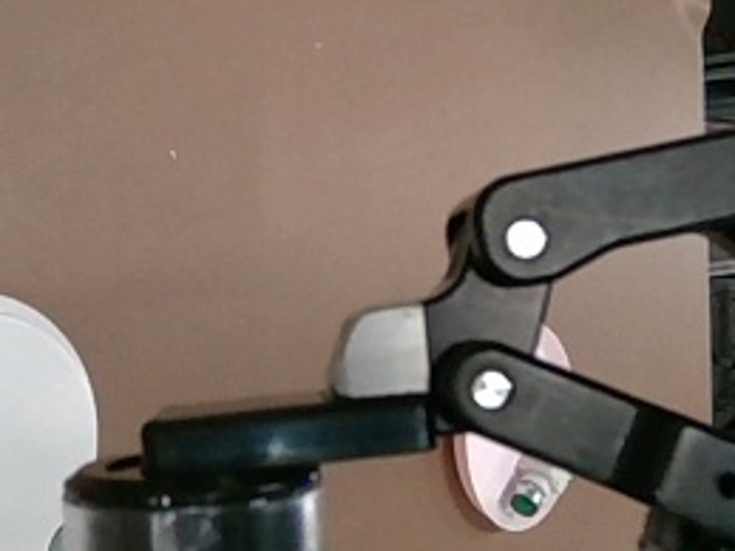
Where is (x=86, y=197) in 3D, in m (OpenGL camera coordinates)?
(-0.161, 0.045, -0.619)

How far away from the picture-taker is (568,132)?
1.06 metres

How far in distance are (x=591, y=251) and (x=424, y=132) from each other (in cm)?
72.6

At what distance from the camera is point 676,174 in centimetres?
15.7

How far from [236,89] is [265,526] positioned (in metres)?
0.60

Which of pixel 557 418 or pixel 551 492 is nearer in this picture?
pixel 557 418

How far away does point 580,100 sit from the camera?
1.08 meters

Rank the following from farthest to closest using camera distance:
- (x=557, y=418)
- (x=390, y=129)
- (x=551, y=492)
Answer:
1. (x=551, y=492)
2. (x=390, y=129)
3. (x=557, y=418)

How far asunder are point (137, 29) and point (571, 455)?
55.3 centimetres

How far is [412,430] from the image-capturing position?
0.16 meters

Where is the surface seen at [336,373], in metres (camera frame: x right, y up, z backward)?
(-0.005, -0.015, -0.170)

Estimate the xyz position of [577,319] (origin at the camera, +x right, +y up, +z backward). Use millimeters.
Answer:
(198, -42, -1071)

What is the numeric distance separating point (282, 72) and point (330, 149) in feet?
0.23

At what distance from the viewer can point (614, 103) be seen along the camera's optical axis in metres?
1.13

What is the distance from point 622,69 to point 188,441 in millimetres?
1064

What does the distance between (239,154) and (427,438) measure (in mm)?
575

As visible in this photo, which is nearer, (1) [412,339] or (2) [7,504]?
(1) [412,339]

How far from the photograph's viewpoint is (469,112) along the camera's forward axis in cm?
92.6

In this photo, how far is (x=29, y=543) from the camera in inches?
16.39

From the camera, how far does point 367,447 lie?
0.524 ft

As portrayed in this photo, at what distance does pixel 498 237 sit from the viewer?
0.15 m

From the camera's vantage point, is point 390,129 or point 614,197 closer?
point 614,197

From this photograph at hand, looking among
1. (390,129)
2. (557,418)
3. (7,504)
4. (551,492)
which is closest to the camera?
(557,418)
